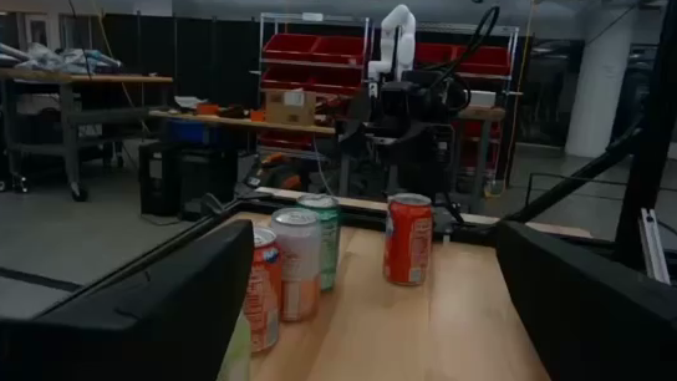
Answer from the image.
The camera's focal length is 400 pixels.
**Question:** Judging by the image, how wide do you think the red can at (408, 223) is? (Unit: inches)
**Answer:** 2.5 in.

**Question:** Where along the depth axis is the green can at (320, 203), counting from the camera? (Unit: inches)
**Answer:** 20.7 in.

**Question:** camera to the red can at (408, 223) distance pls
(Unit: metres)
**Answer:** 0.551 m.

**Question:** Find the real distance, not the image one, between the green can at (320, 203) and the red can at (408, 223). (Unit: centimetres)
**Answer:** 12.5 cm.

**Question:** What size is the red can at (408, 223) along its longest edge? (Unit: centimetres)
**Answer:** 12.8 cm.

